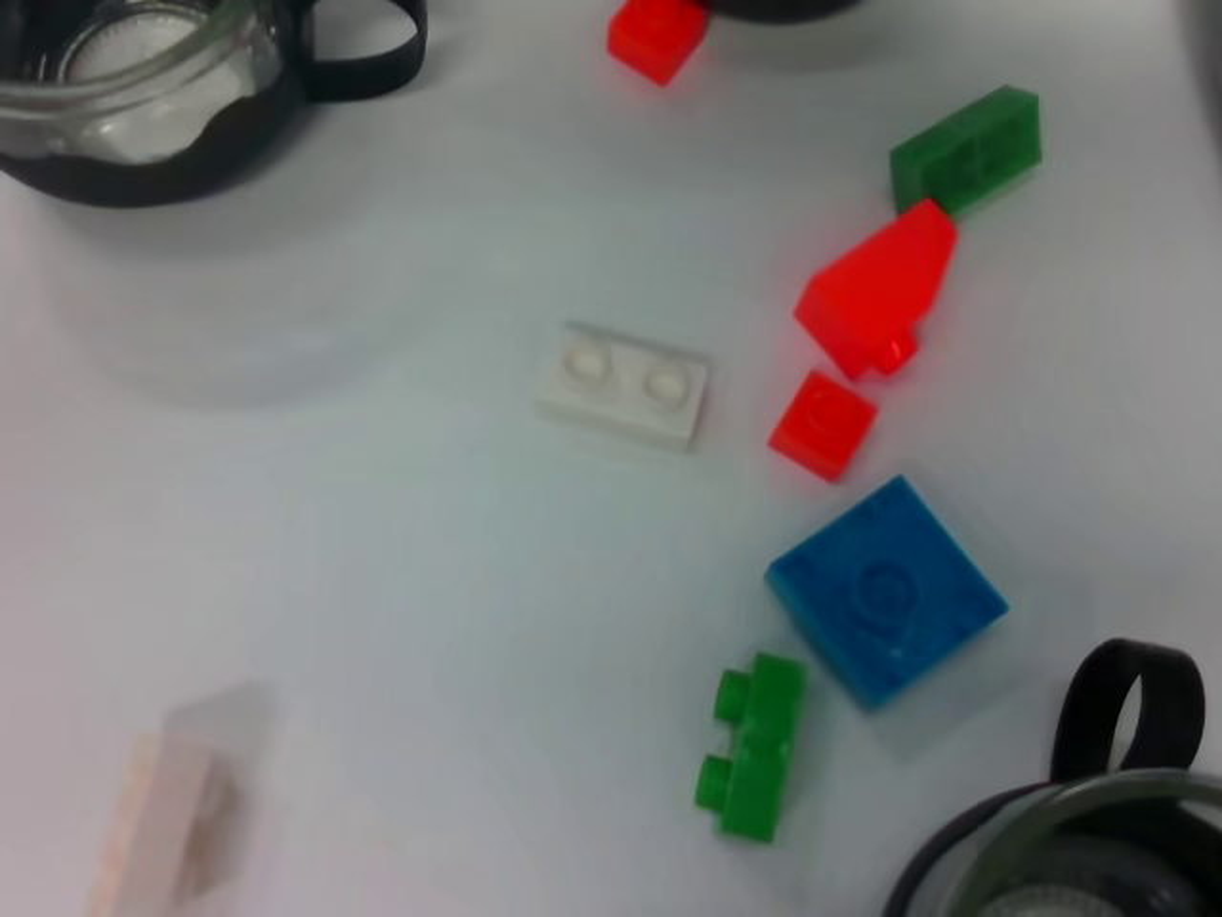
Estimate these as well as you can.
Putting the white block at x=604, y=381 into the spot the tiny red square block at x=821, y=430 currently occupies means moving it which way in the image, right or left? Right.
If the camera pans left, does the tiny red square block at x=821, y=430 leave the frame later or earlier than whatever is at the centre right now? Earlier.
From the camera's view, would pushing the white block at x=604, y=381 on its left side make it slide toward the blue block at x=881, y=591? Yes.
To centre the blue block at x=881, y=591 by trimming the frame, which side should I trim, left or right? Left.
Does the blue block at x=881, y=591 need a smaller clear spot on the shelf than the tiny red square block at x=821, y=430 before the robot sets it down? No.
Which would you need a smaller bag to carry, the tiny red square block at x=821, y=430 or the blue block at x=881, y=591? The tiny red square block.
